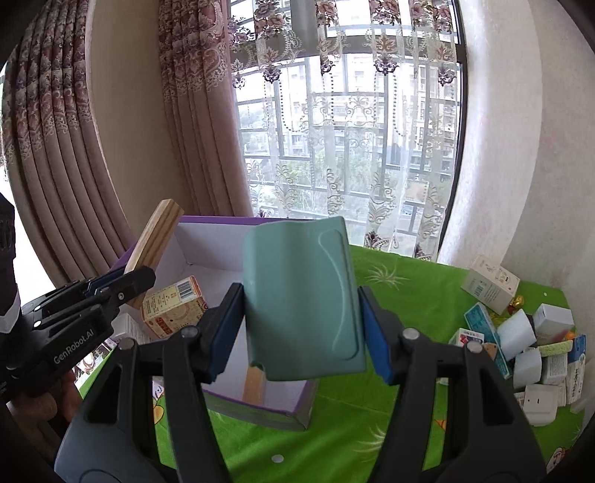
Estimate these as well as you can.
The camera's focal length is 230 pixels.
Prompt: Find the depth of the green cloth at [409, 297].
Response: about 32 cm

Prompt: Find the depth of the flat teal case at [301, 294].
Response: about 10 cm

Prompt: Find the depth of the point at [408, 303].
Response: about 31 cm

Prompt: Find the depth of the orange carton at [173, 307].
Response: about 27 cm

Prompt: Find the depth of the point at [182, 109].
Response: about 63 cm

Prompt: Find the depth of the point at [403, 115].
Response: about 55 cm

